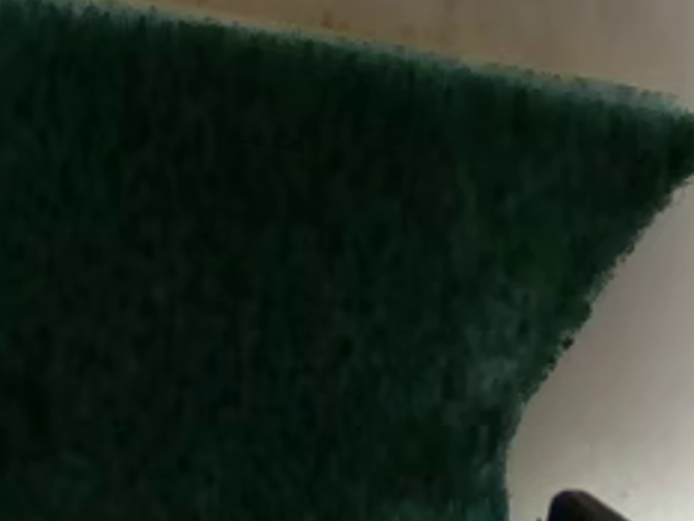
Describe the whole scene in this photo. A dark green, rough-textured piece of material fills most of the view, seen very close up. Behind it are a tan surface along the top and a pale grey surface at the right. A small dark rounded object pokes in at the bottom edge.
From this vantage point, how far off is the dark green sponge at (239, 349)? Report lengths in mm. 83 mm
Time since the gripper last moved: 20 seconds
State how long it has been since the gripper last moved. 20 seconds
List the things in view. Dark green fuzzy material, pale background surface, small dark rounded tip
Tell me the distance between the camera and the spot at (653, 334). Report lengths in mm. 102 mm
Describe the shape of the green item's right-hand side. It tapers to a point at the upper right, with the edge curving inward below it.
